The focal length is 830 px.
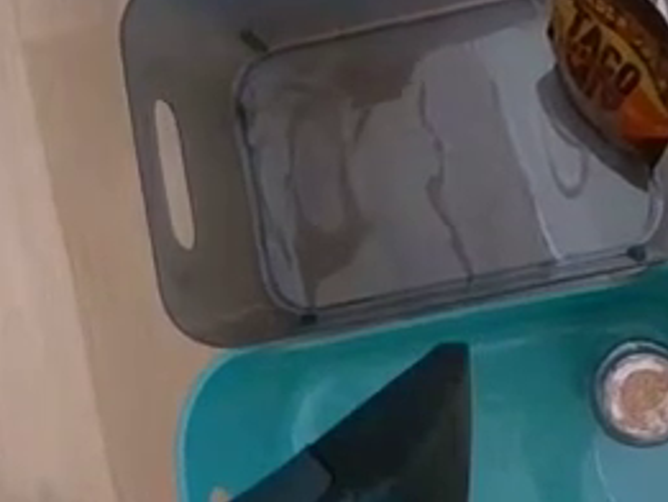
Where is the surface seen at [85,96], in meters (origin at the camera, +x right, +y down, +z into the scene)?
(-0.110, -0.072, 0.415)

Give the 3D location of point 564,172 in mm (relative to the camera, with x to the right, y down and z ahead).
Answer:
(100, -34, 352)

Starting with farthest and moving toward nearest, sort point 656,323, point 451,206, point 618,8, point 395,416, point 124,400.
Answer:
point 124,400, point 451,206, point 656,323, point 618,8, point 395,416

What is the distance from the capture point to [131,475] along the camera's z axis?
0.40 meters

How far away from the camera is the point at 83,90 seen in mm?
415

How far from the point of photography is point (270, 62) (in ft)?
1.28

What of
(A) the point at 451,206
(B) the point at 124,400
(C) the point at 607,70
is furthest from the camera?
(B) the point at 124,400

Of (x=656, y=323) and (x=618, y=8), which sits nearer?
(x=618, y=8)

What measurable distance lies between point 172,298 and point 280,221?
0.281 feet

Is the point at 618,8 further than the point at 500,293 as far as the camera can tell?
No

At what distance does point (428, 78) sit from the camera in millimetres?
371

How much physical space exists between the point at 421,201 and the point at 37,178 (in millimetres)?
178

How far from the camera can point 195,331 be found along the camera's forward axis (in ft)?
1.02

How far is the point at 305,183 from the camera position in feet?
1.26

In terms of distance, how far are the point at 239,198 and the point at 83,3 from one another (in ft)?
0.40

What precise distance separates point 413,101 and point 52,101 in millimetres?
168

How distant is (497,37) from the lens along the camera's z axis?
363 mm

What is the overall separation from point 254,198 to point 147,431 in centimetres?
11.4

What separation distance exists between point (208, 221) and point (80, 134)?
9.9 cm

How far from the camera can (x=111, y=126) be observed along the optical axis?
0.41m

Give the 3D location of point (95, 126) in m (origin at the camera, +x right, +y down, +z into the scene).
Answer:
(-0.105, -0.057, 0.413)

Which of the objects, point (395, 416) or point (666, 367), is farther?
point (666, 367)

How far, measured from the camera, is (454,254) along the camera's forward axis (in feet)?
1.19
